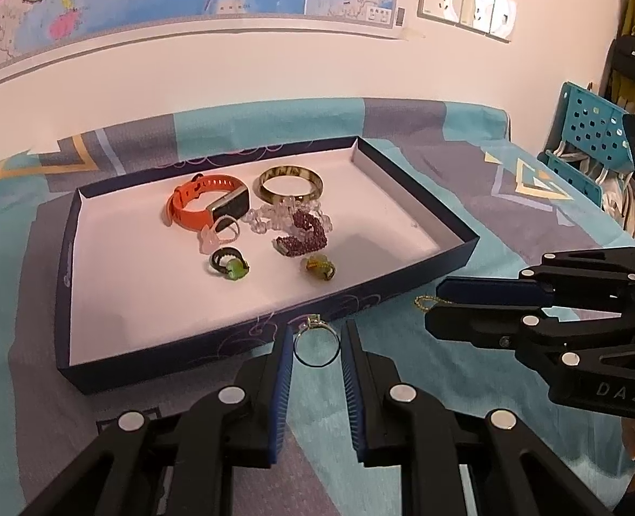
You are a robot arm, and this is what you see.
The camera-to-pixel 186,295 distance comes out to 21 cm.
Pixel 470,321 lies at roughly 13 cm from the camera.
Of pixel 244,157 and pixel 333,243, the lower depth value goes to pixel 333,243.
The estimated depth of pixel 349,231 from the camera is 28 cm.
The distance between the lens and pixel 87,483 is 5 cm.
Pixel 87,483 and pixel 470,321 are 15 cm apart.
